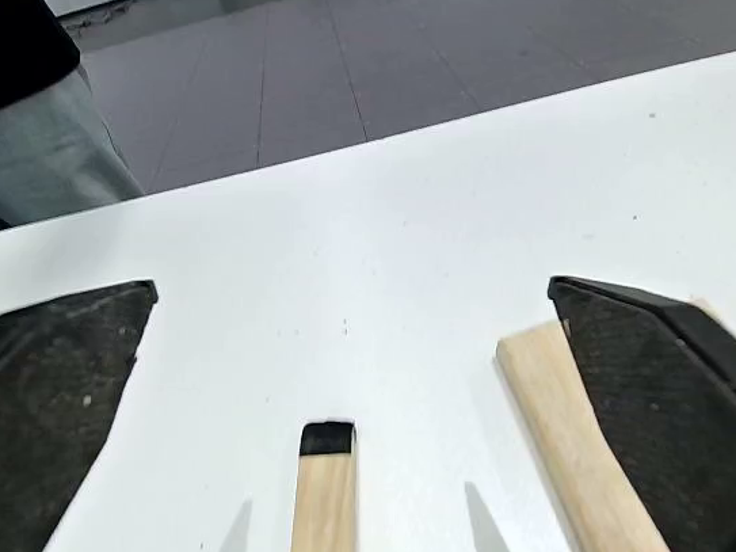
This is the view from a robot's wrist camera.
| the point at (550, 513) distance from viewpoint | 157 mm |
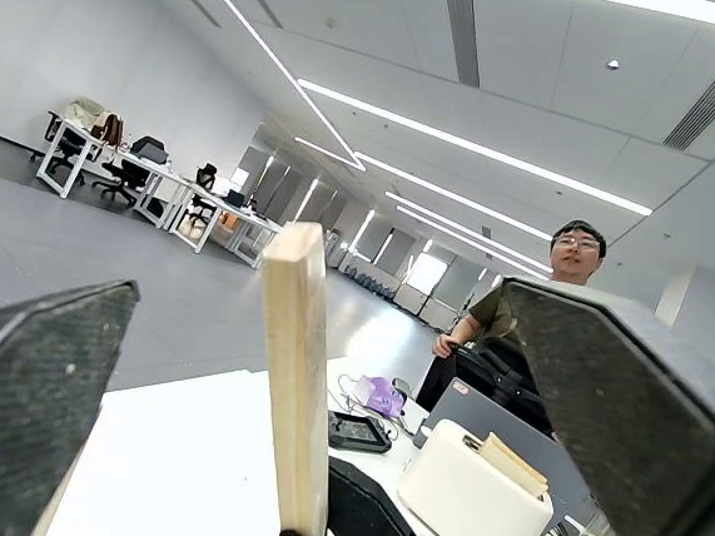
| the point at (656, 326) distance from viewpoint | 61 mm |
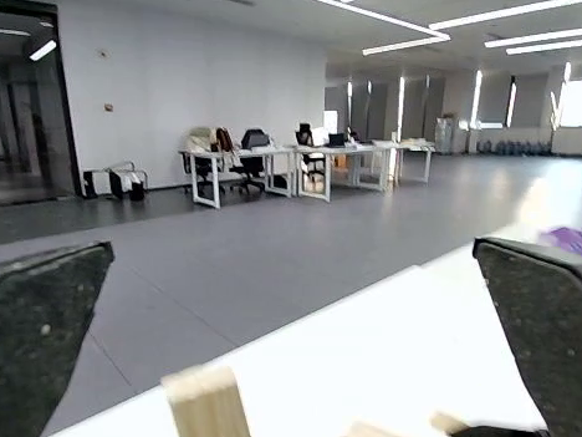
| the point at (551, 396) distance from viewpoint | 65 mm |
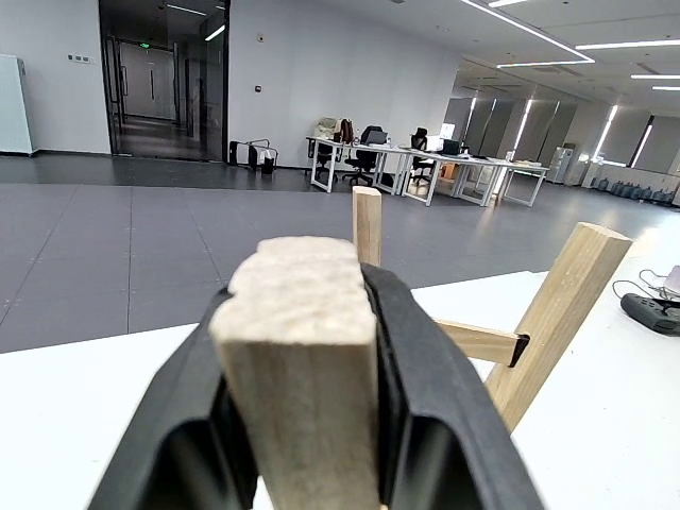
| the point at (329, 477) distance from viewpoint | 68 mm |
